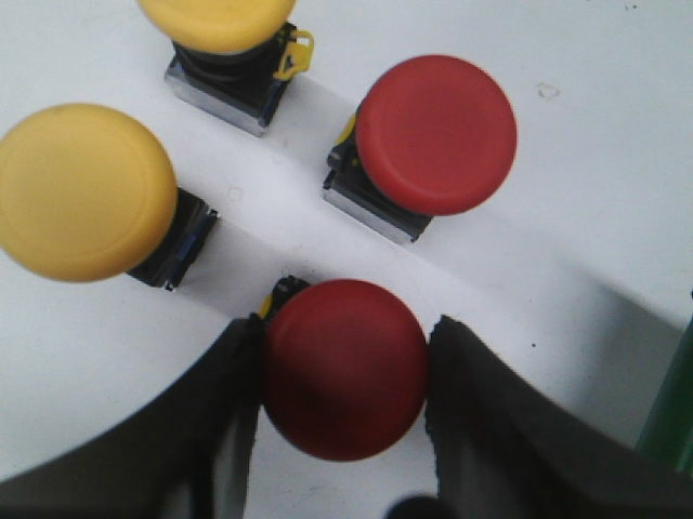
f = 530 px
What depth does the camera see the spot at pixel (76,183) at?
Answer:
11.0 cm
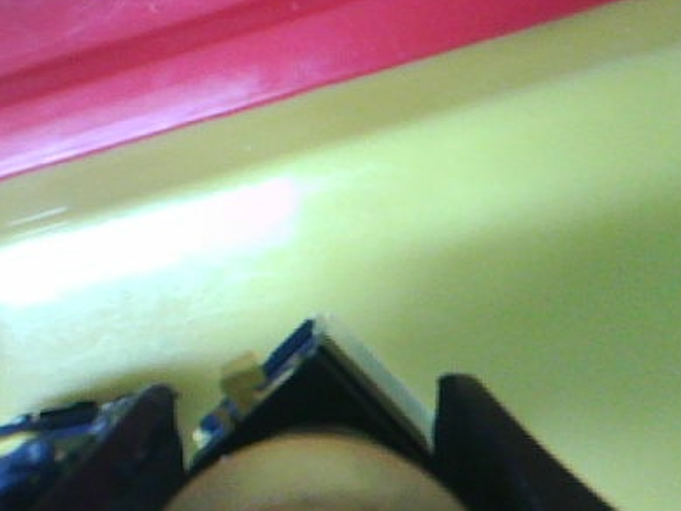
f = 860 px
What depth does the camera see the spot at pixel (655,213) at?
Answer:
19.1 cm
